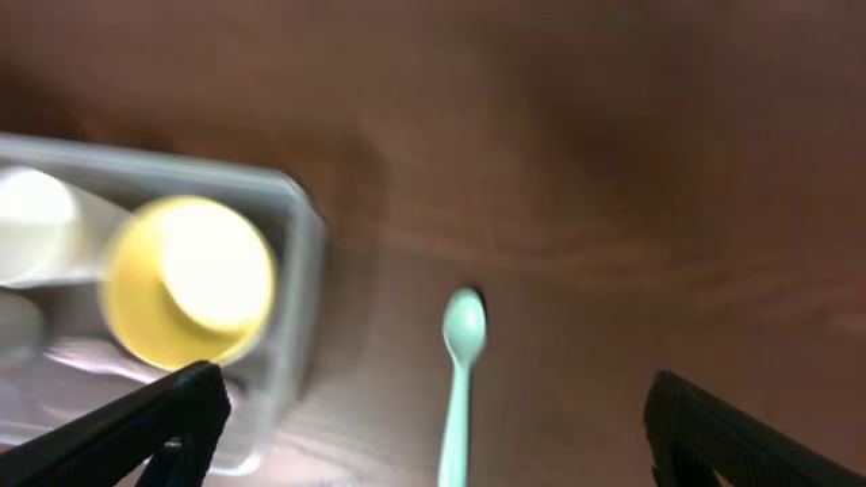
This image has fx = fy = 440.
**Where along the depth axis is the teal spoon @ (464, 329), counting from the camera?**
34.8cm

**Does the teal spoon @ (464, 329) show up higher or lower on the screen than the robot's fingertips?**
higher

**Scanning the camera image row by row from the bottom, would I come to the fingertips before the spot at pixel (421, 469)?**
no

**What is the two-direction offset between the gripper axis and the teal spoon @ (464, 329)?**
2.7cm to the right / 13.6cm down

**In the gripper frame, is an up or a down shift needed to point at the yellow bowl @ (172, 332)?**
down

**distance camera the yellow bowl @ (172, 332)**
32.6cm

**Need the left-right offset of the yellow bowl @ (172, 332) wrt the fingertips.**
19.3cm to the left

